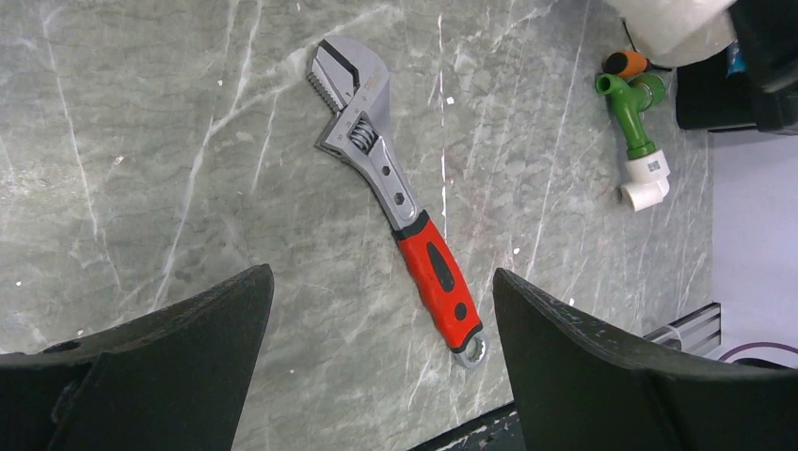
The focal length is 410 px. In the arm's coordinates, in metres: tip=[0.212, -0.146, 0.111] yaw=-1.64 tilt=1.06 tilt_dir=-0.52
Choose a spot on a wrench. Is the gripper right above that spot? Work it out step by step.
Wrench: pixel (347, 70)
Where the gripper would land: (275, 259)
Error right in the picture ~ 0.033 m
Error up in the picture ~ 0.112 m
Picture right, in the arm's axes = (cos(yaw), sin(yaw)) = (cos(-1.64), sin(-1.64)) = (-0.069, -0.998)
Picture up, in the arm's axes = (-sin(yaw), cos(yaw)) = (0.998, -0.069)
Move = error right * picture right + error up * picture up = 0.033 * (-0.069, -0.998) + 0.112 * (0.998, -0.069) = (0.109, -0.041) m
Target = tip + move = (0.212, -0.146) + (0.109, -0.041) = (0.321, -0.187) m
Length of the move = sqrt(0.109**2 + (-0.041)**2) = 0.116 m
Lined up (within 0.02 m)? 0.116 >= 0.02, so no
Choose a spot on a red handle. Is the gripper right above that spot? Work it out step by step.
Red handle: pixel (433, 267)
Where the gripper would land: (275, 259)
Error right in the picture ~ 0.105 m
Error up in the picture ~ -0.007 m
Picture right, in the arm's axes = (cos(yaw), sin(yaw)) = (cos(-1.64), sin(-1.64)) = (-0.069, -0.998)
Picture up, in the arm's axes = (-sin(yaw), cos(yaw)) = (0.998, -0.069)
Move = error right * picture right + error up * picture up = 0.105 * (-0.069, -0.998) + (-0.007) * (0.998, -0.069) = (-0.014, -0.104) m
Target = tip + move = (0.212, -0.146) + (-0.014, -0.104) = (0.198, -0.250) m
Length of the move = sqrt((-0.014)**2 + (-0.104)**2) = 0.105 m
Lined up (within 0.02 m)? 0.105 >= 0.02, so no
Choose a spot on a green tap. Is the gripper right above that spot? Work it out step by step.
Green tap: pixel (635, 96)
Where the gripper would land: (275, 259)
Error right in the picture ~ 0.372 m
Error up in the picture ~ 0.166 m
Picture right, in the arm's axes = (cos(yaw), sin(yaw)) = (cos(-1.64), sin(-1.64)) = (-0.069, -0.998)
Picture up, in the arm's axes = (-sin(yaw), cos(yaw)) = (0.998, -0.069)
Move = error right * picture right + error up * picture up = 0.372 * (-0.069, -0.998) + 0.166 * (0.998, -0.069) = (0.140, -0.383) m
Target = tip + move = (0.212, -0.146) + (0.140, -0.383) = (0.352, -0.529) m
Length of the move = sqrt(0.140**2 + (-0.383)**2) = 0.408 m
Lined up (within 0.02 m)? 0.408 >= 0.02, so no
